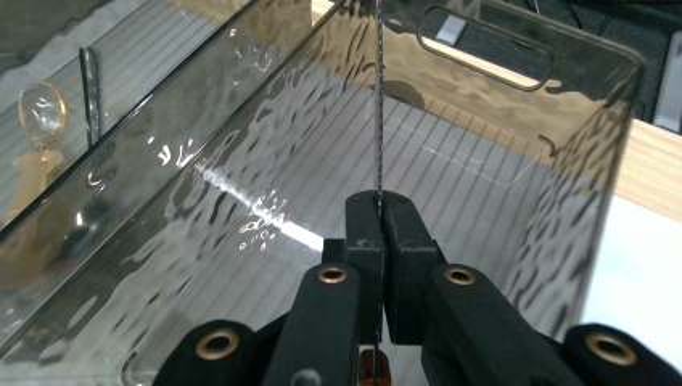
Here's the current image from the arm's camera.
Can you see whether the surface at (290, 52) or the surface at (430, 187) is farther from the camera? surface at (430, 187)
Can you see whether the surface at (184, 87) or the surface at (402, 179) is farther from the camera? surface at (402, 179)
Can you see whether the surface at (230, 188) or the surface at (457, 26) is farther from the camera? surface at (457, 26)
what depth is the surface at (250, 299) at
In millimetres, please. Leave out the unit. 187
